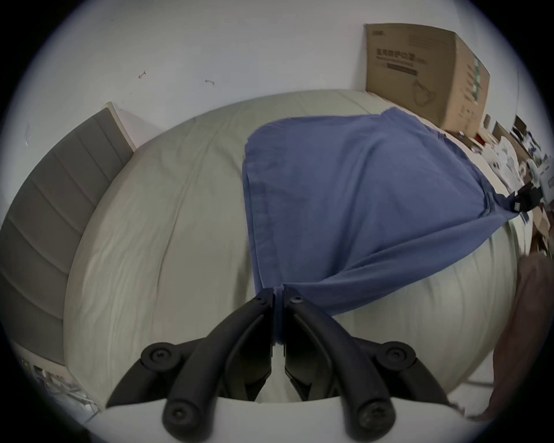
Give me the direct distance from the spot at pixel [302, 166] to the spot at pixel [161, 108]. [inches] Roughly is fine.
roughly 37 inches
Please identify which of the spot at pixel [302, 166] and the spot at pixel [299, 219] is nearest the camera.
the spot at pixel [299, 219]
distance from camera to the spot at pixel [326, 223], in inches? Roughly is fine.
roughly 7 inches
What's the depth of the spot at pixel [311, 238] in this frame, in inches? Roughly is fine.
roughly 7 inches
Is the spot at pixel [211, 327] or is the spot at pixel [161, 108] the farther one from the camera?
the spot at pixel [161, 108]
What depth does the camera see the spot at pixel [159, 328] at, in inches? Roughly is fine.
roughly 5 inches
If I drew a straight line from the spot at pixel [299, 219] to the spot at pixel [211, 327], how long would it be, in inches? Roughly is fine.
roughly 6 inches
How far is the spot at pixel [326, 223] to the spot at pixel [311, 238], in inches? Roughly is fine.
roughly 1 inch
